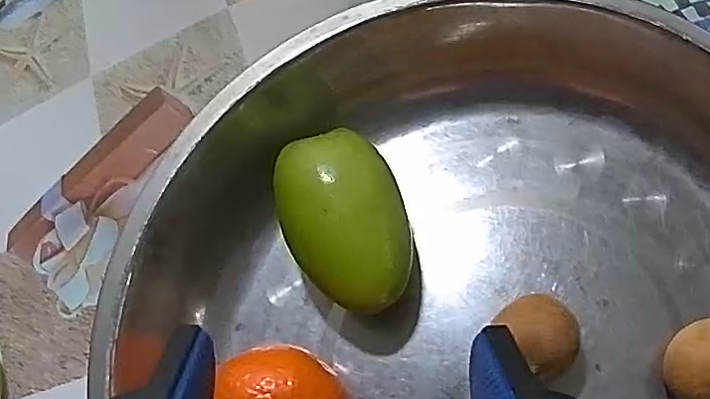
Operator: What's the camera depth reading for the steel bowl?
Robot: Around 0.187 meters.
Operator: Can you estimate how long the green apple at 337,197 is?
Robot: Maybe 0.051 meters.
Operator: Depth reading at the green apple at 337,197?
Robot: Roughly 0.164 meters from the viewpoint.
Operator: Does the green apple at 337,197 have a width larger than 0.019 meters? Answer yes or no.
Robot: Yes
